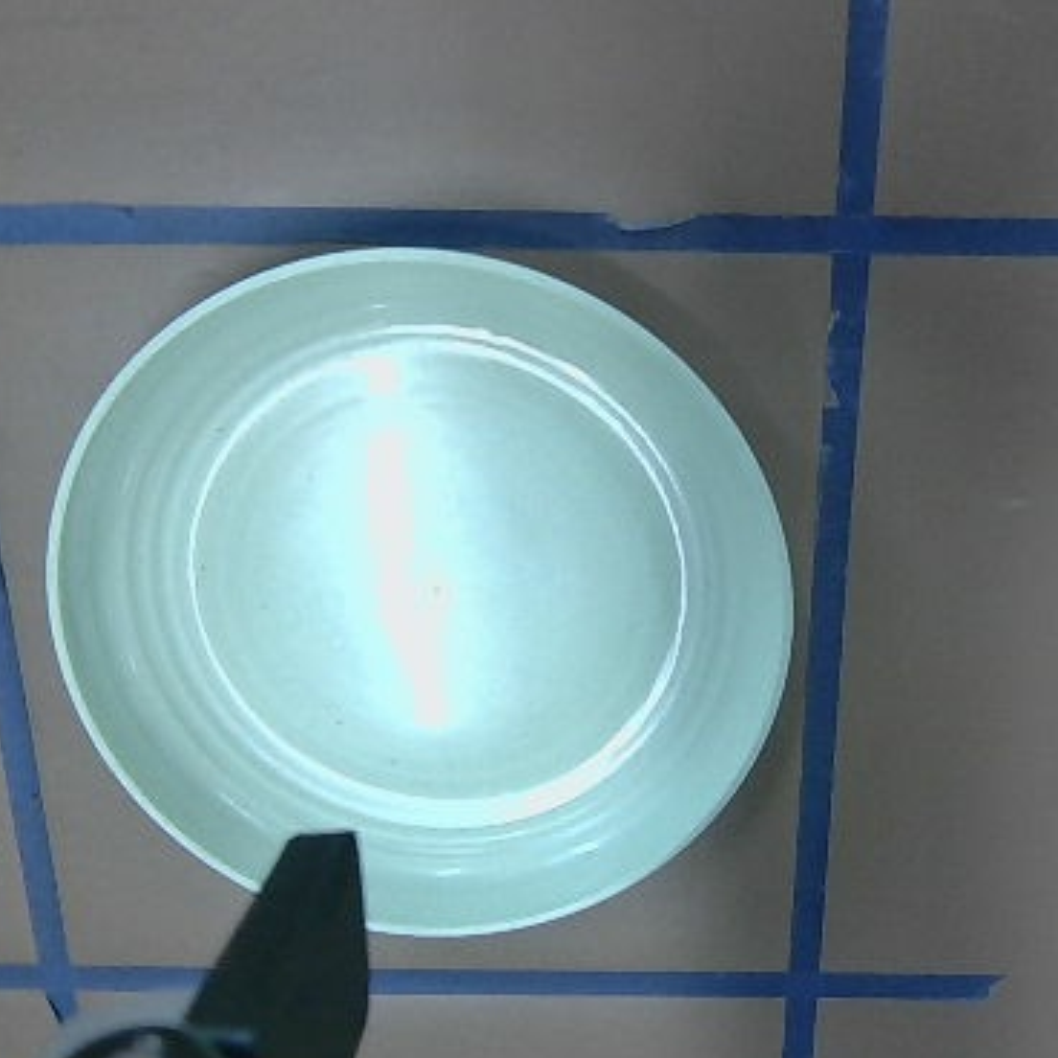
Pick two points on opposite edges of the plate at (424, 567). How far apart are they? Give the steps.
Actual span ≈ 19.6 cm
Edges: (65, 475), (777, 702)
Span in pixels = √((777 - 65)² + (702 - 475)²) = 747 px
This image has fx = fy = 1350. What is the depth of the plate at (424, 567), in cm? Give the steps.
Depth = focal length × actual span / span in pixels = 1350 × 19.6 / 747 = 35.4 cm
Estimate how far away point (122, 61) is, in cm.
33.1
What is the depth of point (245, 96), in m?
0.334
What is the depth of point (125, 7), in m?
0.327
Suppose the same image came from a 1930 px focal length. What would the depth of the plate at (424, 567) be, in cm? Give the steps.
Depth = focal length × actual span / span in pixels = 1930 × 19.6 / 747 = 50.6 cm
